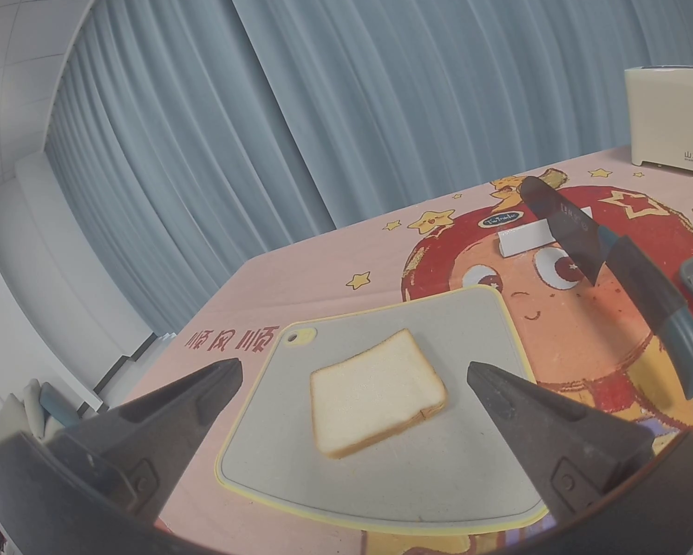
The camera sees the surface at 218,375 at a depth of eight centimetres.
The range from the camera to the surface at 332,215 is one hundred three centimetres.
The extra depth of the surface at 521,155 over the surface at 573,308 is fifty-five centimetres.
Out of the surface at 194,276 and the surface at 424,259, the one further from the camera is the surface at 194,276.
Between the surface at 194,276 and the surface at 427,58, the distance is one hundred ninety-one centimetres.
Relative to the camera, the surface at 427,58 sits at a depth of sixty centimetres.
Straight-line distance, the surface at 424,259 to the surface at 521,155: eighty-one centimetres.
